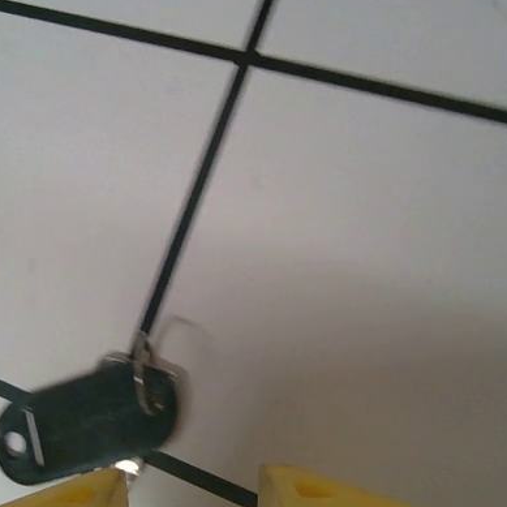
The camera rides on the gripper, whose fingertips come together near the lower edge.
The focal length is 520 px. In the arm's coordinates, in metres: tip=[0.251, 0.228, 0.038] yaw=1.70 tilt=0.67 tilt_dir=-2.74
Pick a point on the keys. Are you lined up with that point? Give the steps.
Keys: pixel (90, 424)
Going straight down, the gripper lands at: (215, 474)
Offset right in the image ≈ -0.030 m
Offset up in the image ≈ 0.012 m
Image right, in the arm's axes = (cos(yaw), sin(yaw)) = (cos(1.70), sin(1.70)) = (-0.129, 0.992)
Image up, in the arm's axes = (-sin(yaw), cos(yaw)) = (-0.992, -0.129)
Move = offset right × image right + offset up × image up = -0.030 × (-0.129, 0.992) + 0.012 × (-0.992, -0.129) = (-0.008, -0.031) m
Goal = tip + move = (0.251, 0.228) + (-0.008, -0.031) = (0.243, 0.197) m
Distance to move = √((-0.008)² + (-0.031)²) = 0.032 m
Lined up (within 0.02 m)? 0.032 ≥ 0.02, so no
